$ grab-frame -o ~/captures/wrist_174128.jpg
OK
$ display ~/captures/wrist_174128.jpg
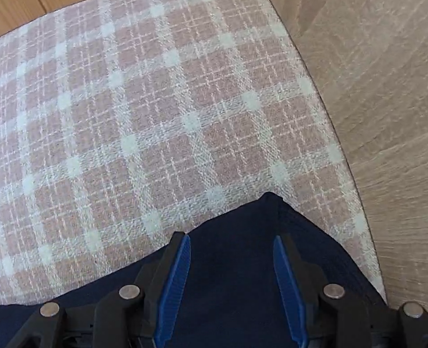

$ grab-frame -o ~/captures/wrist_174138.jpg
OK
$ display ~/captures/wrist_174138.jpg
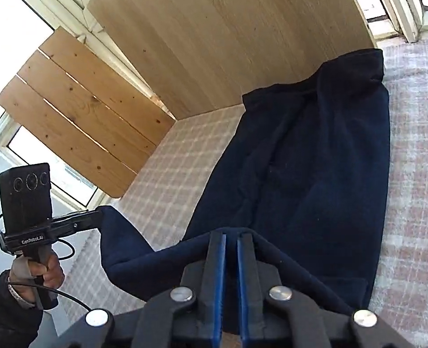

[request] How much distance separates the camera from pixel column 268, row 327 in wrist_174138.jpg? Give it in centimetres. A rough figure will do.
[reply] Looks like 7 cm.
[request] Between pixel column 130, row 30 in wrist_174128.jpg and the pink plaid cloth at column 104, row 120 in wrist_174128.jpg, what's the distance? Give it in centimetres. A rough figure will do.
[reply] Best guess: 8 cm.
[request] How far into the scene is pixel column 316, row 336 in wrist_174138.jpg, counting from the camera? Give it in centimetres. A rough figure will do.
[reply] Approximately 6 cm.
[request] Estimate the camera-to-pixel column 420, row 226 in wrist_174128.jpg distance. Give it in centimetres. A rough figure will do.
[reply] Its depth is about 12 cm.
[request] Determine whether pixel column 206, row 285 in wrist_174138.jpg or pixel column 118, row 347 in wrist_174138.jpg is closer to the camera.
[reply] Pixel column 118, row 347 in wrist_174138.jpg, I think.
